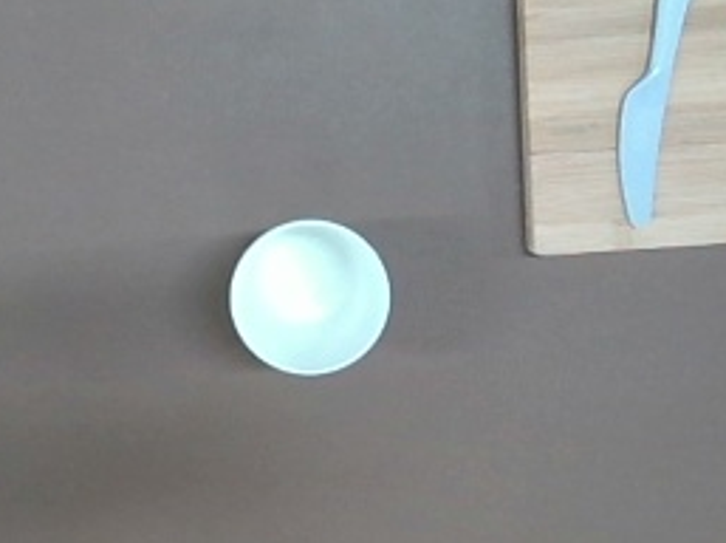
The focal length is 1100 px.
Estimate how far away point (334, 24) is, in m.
0.590
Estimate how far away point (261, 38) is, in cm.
59.2
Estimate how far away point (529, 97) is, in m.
0.579
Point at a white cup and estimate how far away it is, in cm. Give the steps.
Position in the image: (309, 289)
Opposite edges: (230, 298), (388, 298)
Apparent size = 388 - 230 = 158 px
Physical size ≈ 7.8 cm
Depth = focal length · physical size / apparent size = 1100 · 7.8 / 158 = 54.3 cm
